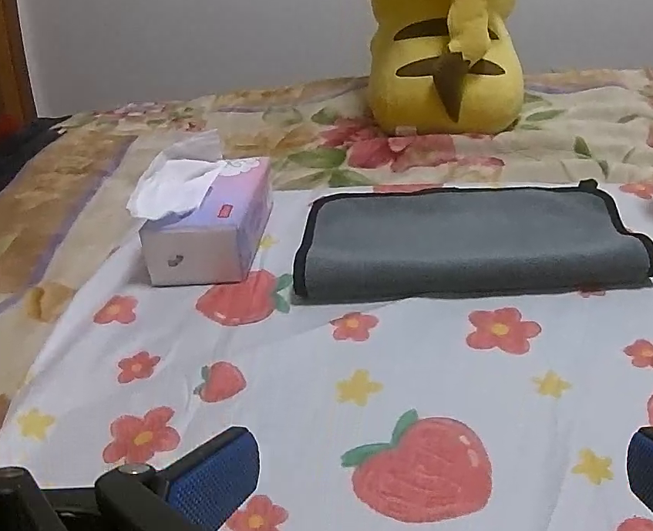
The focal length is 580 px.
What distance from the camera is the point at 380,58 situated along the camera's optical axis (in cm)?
82.7

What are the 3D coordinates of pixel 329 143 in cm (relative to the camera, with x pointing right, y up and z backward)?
(0.1, 18.0, -84.5)

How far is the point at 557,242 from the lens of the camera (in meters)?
0.466

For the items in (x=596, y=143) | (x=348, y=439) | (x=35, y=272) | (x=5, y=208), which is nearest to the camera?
(x=348, y=439)

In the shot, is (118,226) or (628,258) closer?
(628,258)

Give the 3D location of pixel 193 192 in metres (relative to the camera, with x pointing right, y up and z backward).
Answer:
(-0.120, 0.065, -0.504)

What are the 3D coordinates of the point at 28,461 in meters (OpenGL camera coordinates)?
(-0.203, -0.121, -0.327)

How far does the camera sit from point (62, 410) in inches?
14.52

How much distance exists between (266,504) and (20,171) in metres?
0.705

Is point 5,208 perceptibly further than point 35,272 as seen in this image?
Yes

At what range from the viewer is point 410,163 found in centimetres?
72.4

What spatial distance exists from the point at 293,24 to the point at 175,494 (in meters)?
1.792

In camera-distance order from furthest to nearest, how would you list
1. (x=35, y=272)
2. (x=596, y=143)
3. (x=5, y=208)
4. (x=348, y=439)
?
(x=596, y=143) > (x=5, y=208) > (x=35, y=272) > (x=348, y=439)

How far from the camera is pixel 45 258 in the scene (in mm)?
590

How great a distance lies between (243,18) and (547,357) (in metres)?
1.637

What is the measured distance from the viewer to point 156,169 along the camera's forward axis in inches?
20.66

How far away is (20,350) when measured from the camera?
45.4 cm

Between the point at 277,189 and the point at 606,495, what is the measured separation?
533mm

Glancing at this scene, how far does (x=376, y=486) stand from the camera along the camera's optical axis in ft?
0.969

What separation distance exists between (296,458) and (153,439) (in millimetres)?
95

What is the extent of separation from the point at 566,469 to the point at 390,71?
2.130 feet

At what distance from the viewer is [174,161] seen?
542 mm

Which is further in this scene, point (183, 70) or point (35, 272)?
point (183, 70)
